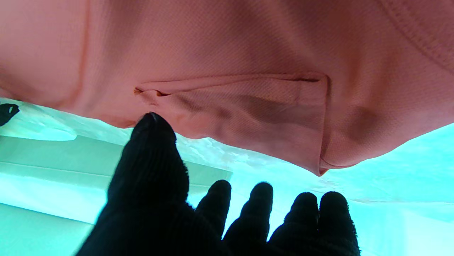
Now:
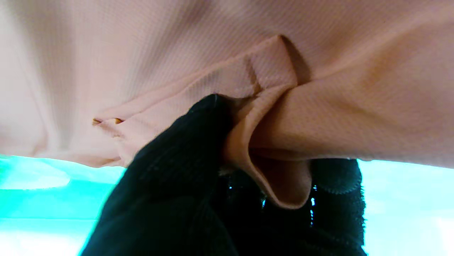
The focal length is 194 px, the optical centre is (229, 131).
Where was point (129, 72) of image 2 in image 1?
[179, 52]
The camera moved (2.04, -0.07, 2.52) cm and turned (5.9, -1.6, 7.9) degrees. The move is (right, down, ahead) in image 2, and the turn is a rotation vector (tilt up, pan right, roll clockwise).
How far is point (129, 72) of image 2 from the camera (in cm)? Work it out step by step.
Same point in image 1: (179, 52)
Lens distortion: small
Without the rotation = (179, 52) rotated by (-5.9, 1.6, -7.9) degrees = (178, 82)
Disparity in x = 178 - 129 = 49 px
Pixels from centre = 178 - 229 = -51 px
Depth = (focal length * move right - pixels from centre * move ahead) / disparity = (194 * 2.04 - (-51) * 2.52) / 49 = (395.76 - (-128.52)) / 49 = 524.28 / 49 = 10.7 cm
